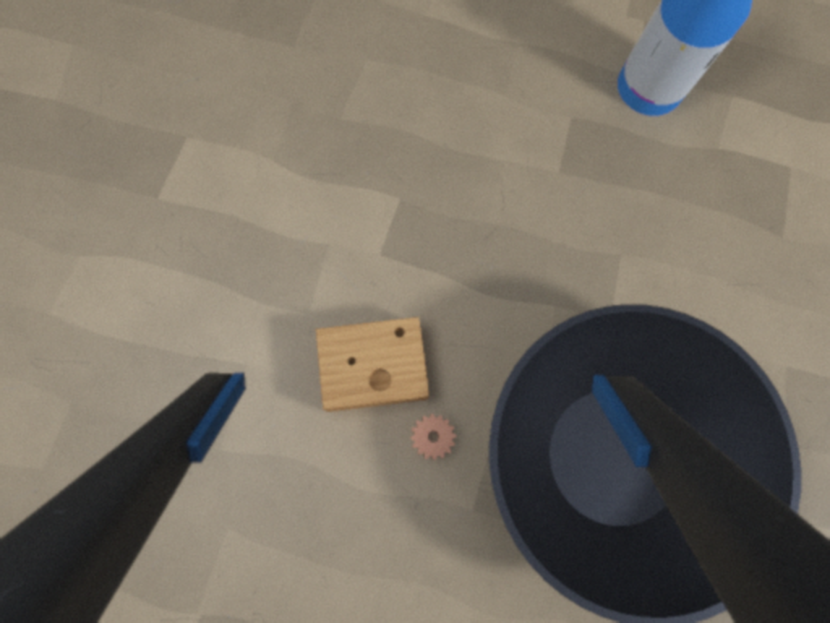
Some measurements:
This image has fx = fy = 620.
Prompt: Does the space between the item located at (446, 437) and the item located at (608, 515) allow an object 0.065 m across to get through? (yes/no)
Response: no

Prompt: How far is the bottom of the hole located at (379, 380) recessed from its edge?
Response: approx. 0.008 m

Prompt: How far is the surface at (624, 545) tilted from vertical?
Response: approx. 42°

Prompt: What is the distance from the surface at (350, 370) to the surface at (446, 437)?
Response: approx. 0.071 m

